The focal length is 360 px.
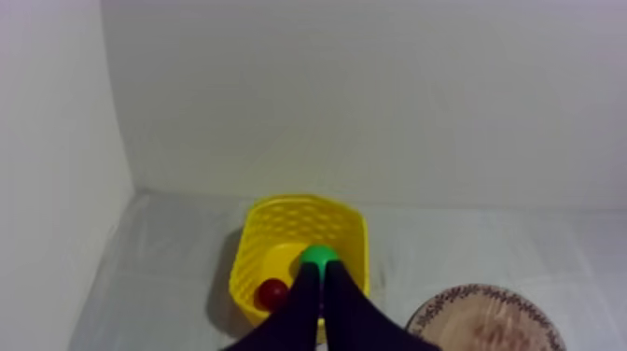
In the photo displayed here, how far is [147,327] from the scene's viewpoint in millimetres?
491

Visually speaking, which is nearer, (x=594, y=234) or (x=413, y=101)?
(x=413, y=101)

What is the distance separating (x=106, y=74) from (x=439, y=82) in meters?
0.588

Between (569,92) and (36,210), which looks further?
(569,92)

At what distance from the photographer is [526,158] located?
0.660 m

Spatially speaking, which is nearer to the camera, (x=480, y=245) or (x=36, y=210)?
(x=36, y=210)

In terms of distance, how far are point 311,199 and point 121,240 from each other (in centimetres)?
37.0

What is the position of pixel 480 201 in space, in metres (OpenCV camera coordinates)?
(0.365, 0.049, 0.727)

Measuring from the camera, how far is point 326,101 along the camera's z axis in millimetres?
606

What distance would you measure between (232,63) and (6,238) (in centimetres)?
43.9

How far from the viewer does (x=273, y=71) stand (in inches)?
22.70

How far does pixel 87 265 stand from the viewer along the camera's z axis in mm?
524

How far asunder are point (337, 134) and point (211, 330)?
395 mm

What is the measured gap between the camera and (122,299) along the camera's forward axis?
0.519 meters

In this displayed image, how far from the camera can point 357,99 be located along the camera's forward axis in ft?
1.976

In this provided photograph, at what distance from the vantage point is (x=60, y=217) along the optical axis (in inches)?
17.69

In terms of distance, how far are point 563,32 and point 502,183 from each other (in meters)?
0.344

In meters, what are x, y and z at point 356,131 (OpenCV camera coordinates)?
(0.077, -0.084, 0.639)

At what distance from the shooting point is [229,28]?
53.4 centimetres

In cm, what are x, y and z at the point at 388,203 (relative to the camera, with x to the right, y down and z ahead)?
(15.5, 5.2, 73.3)

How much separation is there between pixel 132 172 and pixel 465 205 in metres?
0.713

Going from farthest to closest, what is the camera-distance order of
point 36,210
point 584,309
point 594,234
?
point 594,234 > point 584,309 > point 36,210

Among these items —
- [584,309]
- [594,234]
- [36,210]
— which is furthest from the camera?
[594,234]
